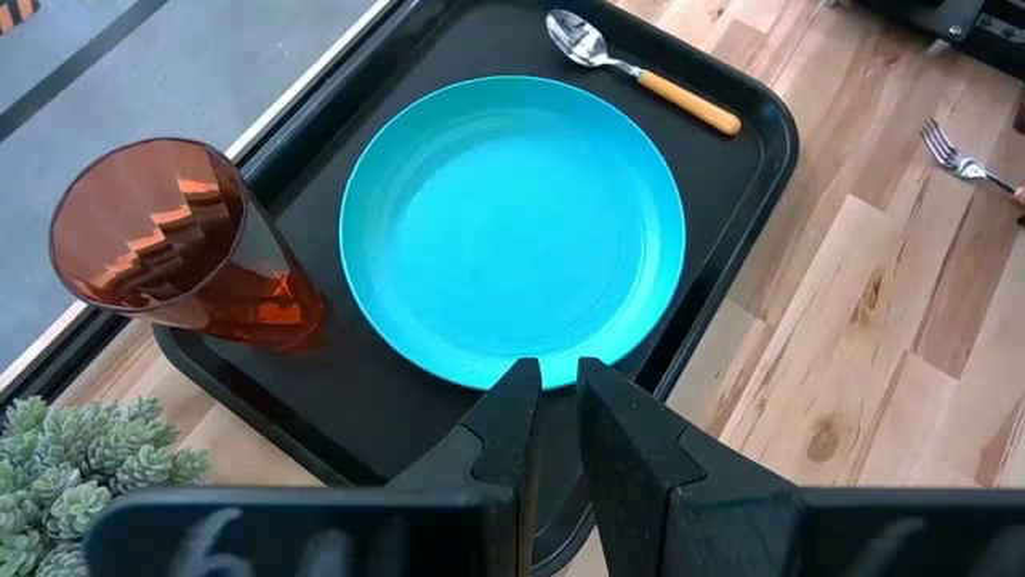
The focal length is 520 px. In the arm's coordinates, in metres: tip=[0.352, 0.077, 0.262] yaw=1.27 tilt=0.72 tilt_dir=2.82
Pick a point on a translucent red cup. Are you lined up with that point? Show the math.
Translucent red cup: pixel (172, 255)
Spot straight below the gripper: (525, 461)
Gap right in the picture ≈ -0.205 m
Gap up in the picture ≈ 0.105 m
Picture right, in the arm's axes = (cos(yaw), sin(yaw)) = (cos(1.27), sin(1.27)) = (0.296, 0.955)
Picture up, in the arm's axes = (-sin(yaw), cos(yaw)) = (-0.955, 0.296)
Move = gap right × picture right + gap up × picture up = -0.205 × (0.296, 0.955) + 0.105 × (-0.955, 0.296) = (-0.161, -0.165) m
Target = tip + move = (0.352, 0.077) + (-0.161, -0.165) = (0.191, -0.088) m
Length of the move = √((-0.161)² + (-0.165)²) = 0.231 m
Lined up (within 0.02 m)? 0.231 ≥ 0.02, so no
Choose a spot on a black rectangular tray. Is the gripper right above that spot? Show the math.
Black rectangular tray: pixel (340, 401)
Spot straight below the gripper: (525, 461)
Gap right in the picture ≈ -0.132 m
Gap up in the picture ≈ 0.040 m
Picture right, in the arm's axes = (cos(yaw), sin(yaw)) = (cos(1.27), sin(1.27)) = (0.296, 0.955)
Picture up, in the arm's axes = (-sin(yaw), cos(yaw)) = (-0.955, 0.296)
Move = gap right × picture right + gap up × picture up = -0.132 × (0.296, 0.955) + 0.040 × (-0.955, 0.296) = (-0.077, -0.114) m
Target = tip + move = (0.352, 0.077) + (-0.077, -0.114) = (0.275, -0.037) m
Length of the move = √((-0.077)² + (-0.114)²) = 0.138 m
Lined up (within 0.02 m)? 0.138 ≥ 0.02, so no
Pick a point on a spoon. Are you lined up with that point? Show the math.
Spoon: pixel (578, 39)
Spot straight below the gripper: (525, 461)
Gap right in the picture ≈ 0.049 m
Gap up in the picture ≈ 0.356 m
Picture right, in the arm's axes = (cos(yaw), sin(yaw)) = (cos(1.27), sin(1.27)) = (0.296, 0.955)
Picture up, in the arm's axes = (-sin(yaw), cos(yaw)) = (-0.955, 0.296)
Move = gap right × picture right + gap up × picture up = 0.049 × (0.296, 0.955) + 0.356 × (-0.955, 0.296) = (-0.325, 0.152) m
Target = tip + move = (0.352, 0.077) + (-0.325, 0.152) = (0.027, 0.229) m
Length of the move = √((-0.325)² + 0.152²) = 0.359 m
Lined up (within 0.02 m)? 0.359 ≥ 0.02, so no
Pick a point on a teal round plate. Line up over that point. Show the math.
Teal round plate: pixel (514, 231)
Spot straight below the gripper: (525, 461)
Gap right in the picture ≈ -0.007 m
Gap up in the picture ≈ 0.173 m
Picture right, in the arm's axes = (cos(yaw), sin(yaw)) = (cos(1.27), sin(1.27)) = (0.296, 0.955)
Picture up, in the arm's axes = (-sin(yaw), cos(yaw)) = (-0.955, 0.296)
Move = gap right × picture right + gap up × picture up = -0.007 × (0.296, 0.955) + 0.173 × (-0.955, 0.296) = (-0.167, 0.045) m
Target = tip + move = (0.352, 0.077) + (-0.167, 0.045) = (0.185, 0.122) m
Length of the move = √((-0.167)² + 0.045²) = 0.173 m
Lined up already (within 0.02 m)? 0.173 ≥ 0.02, so no
